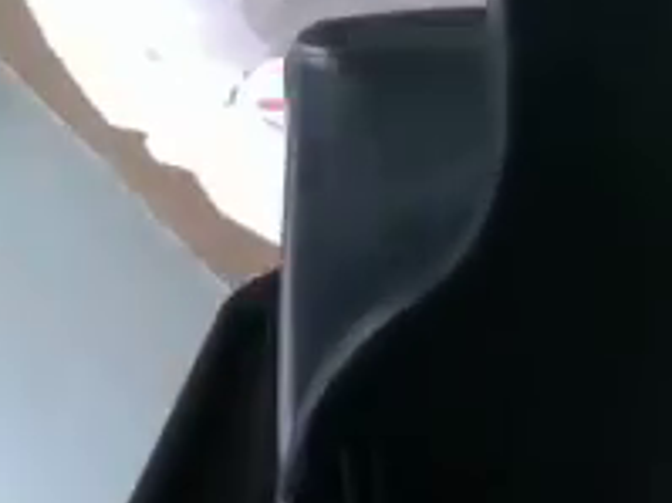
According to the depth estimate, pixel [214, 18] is 56cm from the camera.
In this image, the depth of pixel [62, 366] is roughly 171cm.
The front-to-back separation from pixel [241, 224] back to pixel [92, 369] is 115cm.
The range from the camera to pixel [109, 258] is 176cm.
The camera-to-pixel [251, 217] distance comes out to 49cm.
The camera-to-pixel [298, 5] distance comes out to 57cm.
